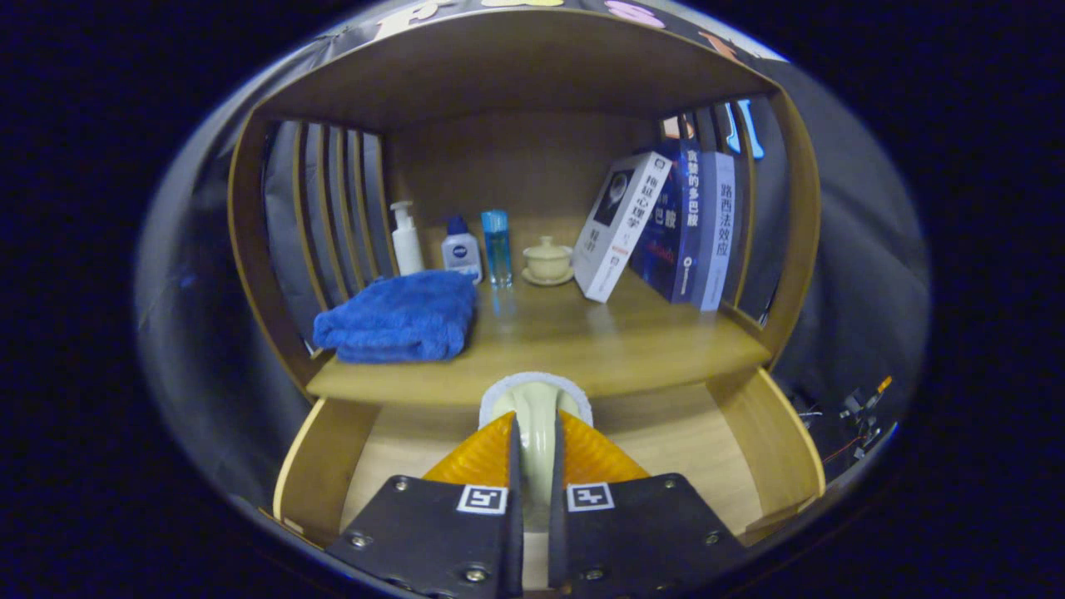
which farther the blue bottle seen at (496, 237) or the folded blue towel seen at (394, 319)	the blue bottle
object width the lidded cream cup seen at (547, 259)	0.070 m
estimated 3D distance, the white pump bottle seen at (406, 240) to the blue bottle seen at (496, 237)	0.153 m
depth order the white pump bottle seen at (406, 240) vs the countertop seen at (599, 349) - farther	the white pump bottle
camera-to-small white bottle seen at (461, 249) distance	0.421 m
